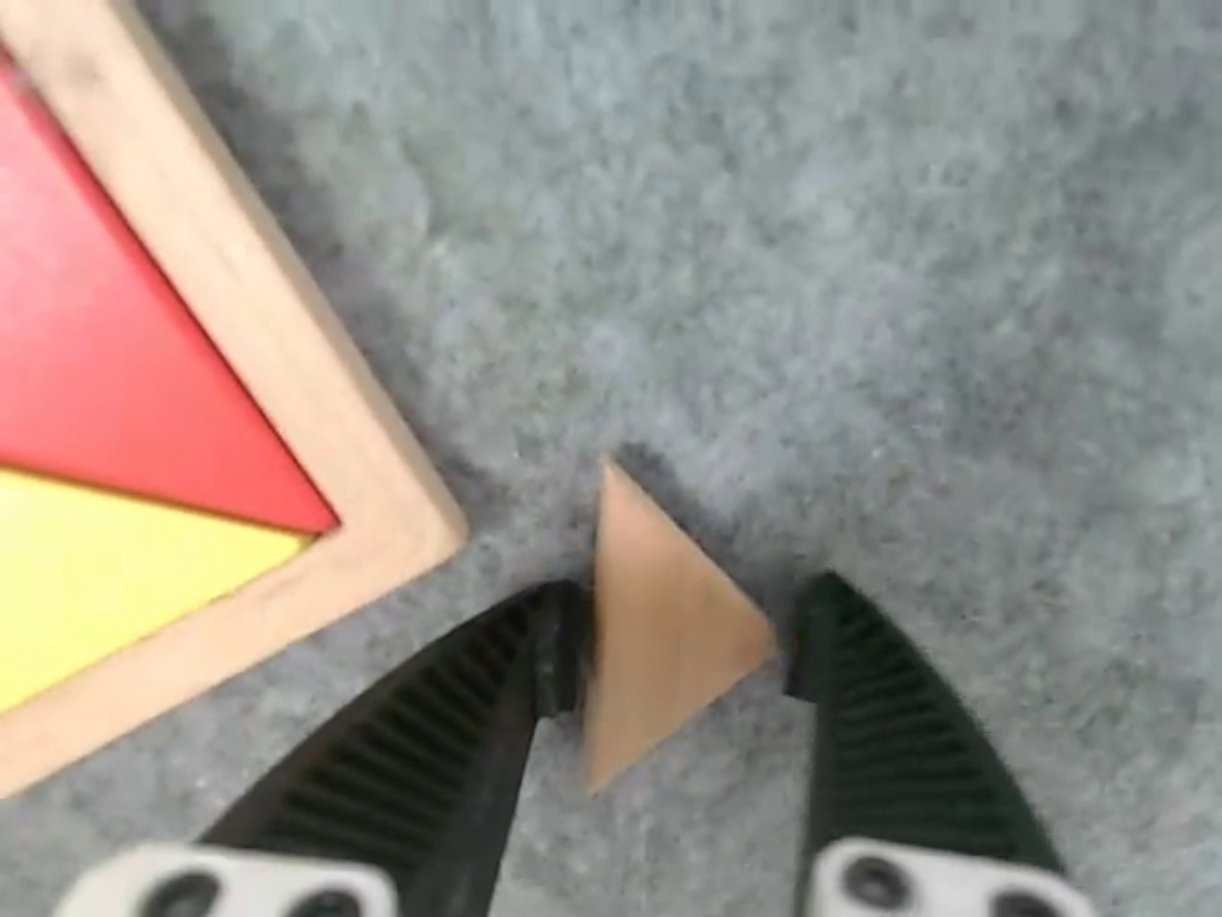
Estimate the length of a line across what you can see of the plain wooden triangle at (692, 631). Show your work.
Real size ≈ 2.3 cm
Opposite edges: (596, 625), (775, 637)
Size in the image = √((775 - 596)² + (637 - 625)²) = 179 px
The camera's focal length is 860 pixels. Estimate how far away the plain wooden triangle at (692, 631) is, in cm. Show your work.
Depth = focal length × real size / size in the image = 860 × 2.3 / 179 = 11.1 cm
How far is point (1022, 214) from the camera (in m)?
0.105
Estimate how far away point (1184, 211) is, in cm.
10.8
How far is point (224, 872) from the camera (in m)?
0.072
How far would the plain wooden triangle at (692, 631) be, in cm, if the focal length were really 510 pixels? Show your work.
Depth = focal length × real size / size in the image = 510 × 2.3 / 179 = 6.6 cm
